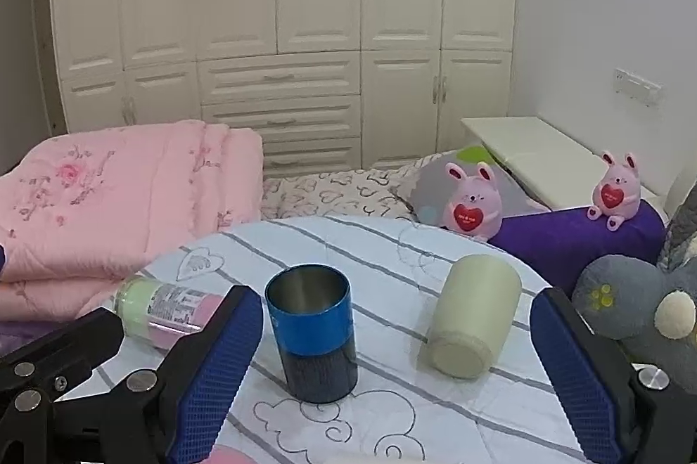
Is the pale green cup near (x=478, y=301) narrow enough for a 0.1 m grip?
Yes.
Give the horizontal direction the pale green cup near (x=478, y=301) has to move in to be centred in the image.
Left.
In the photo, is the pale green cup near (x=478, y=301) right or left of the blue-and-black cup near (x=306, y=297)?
Right.
